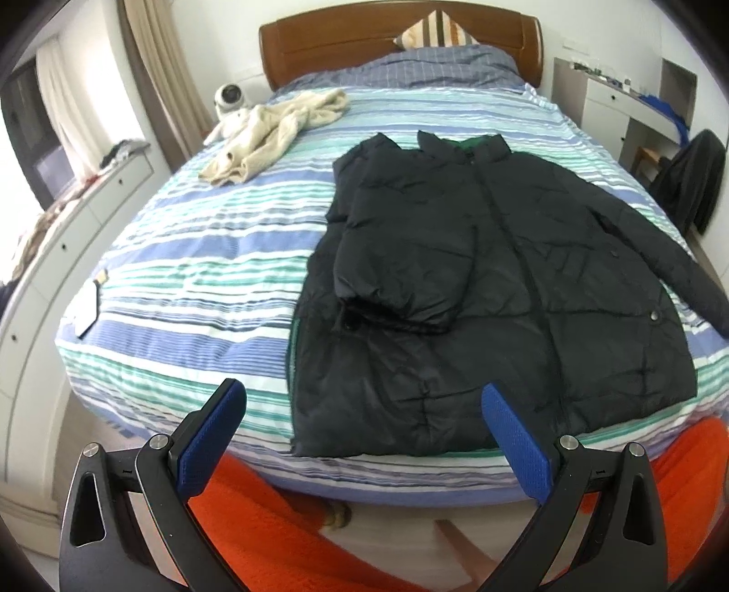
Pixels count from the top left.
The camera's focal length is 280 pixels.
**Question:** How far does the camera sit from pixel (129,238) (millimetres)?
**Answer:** 504 millimetres

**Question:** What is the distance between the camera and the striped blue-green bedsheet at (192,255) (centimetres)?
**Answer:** 41.0 centimetres

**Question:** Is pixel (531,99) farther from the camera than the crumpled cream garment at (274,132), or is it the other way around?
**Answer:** pixel (531,99)

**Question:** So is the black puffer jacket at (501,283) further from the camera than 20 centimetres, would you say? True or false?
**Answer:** true

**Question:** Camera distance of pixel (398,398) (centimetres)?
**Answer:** 20.2 centimetres

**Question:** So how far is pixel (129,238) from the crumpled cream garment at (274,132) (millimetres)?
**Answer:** 480 millimetres

